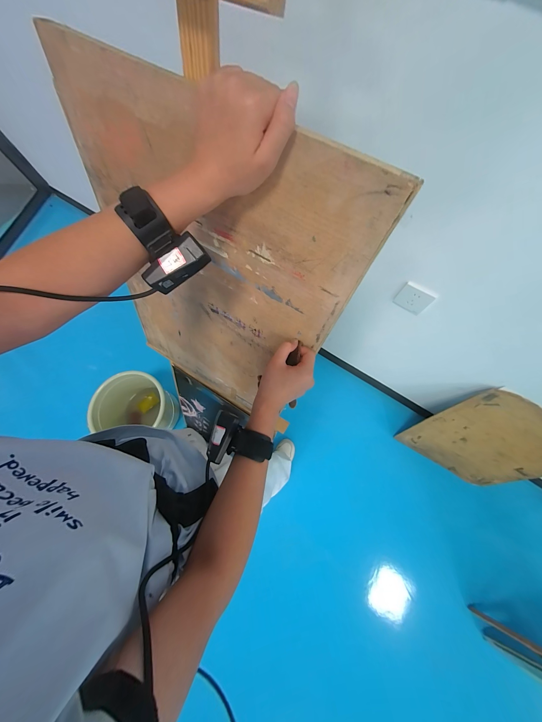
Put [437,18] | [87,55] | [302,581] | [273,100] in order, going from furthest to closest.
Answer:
[302,581], [437,18], [87,55], [273,100]

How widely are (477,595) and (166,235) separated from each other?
180.4cm

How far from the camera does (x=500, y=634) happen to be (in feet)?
3.065

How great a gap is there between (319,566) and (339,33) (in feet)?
5.984

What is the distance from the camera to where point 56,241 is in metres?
0.226

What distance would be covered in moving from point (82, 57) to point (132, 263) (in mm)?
233

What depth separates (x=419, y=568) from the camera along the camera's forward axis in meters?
1.244

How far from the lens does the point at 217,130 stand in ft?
0.703

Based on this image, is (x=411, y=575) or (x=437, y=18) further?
(x=411, y=575)

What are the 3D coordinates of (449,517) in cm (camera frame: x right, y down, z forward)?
(108.3, 95.1, 148.6)

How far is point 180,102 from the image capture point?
0.798 feet

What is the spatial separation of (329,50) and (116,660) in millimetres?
790

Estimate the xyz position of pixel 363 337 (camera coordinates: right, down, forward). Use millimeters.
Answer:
(415, -107, 1092)

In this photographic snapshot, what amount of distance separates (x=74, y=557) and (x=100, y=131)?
468 millimetres

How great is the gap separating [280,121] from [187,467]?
0.421m

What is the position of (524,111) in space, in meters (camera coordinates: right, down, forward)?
(0.359, -0.354, 0.346)

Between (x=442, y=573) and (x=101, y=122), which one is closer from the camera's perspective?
(x=101, y=122)

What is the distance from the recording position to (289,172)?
9.41 inches

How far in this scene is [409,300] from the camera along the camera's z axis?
2.341ft

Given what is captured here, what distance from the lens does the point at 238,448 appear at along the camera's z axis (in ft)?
1.127

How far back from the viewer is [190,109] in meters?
0.243

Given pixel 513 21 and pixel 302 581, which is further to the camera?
pixel 302 581

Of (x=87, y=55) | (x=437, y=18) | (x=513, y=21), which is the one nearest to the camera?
(x=87, y=55)
